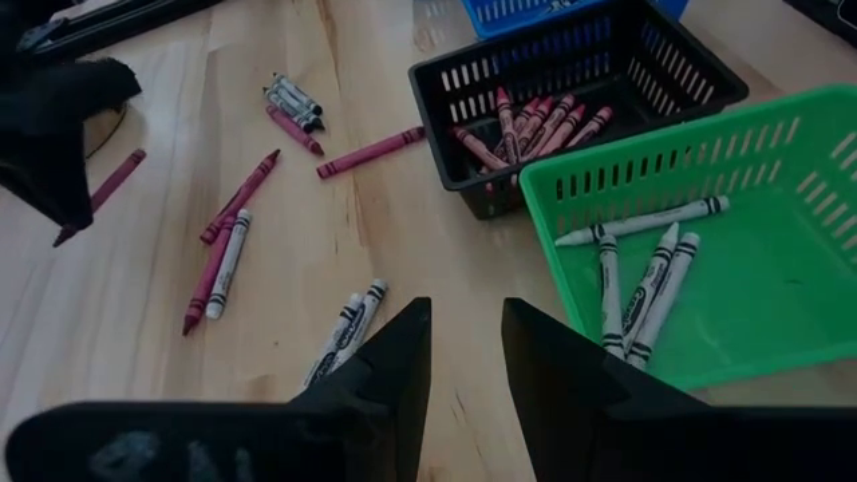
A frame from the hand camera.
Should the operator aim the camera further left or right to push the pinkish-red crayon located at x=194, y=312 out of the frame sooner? Right
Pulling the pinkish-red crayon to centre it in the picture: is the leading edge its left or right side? Right
